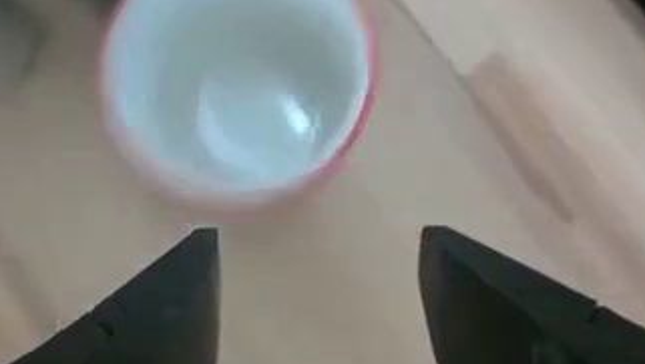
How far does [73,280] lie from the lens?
1.099ft

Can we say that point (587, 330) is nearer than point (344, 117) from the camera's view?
Yes

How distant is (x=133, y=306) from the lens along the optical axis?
0.242 ft

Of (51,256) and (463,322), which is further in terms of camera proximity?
(51,256)

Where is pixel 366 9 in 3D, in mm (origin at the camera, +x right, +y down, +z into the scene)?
(23, -92, 344)

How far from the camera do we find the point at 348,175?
33.9cm

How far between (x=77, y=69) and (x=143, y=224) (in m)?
0.092

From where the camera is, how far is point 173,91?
0.209m

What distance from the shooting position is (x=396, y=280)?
33.4 cm

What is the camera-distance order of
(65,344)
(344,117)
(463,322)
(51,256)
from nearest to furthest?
(65,344), (463,322), (344,117), (51,256)

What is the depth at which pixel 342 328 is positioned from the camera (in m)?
0.320

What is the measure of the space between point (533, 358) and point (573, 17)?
1.010 feet

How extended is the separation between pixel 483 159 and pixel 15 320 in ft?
0.841

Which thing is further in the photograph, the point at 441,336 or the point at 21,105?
the point at 21,105

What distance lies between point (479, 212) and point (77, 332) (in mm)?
291

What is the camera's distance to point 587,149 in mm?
341

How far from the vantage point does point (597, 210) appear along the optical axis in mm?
340

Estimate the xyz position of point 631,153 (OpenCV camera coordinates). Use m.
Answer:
(0.153, -0.015, 0.342)

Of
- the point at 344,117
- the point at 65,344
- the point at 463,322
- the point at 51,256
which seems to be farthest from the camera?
the point at 51,256

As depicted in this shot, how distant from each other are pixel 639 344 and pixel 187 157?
14.3 cm

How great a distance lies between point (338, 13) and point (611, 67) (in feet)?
0.689

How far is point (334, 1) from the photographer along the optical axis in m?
0.190

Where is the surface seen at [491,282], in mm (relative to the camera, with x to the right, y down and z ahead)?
(21, 12, 85)
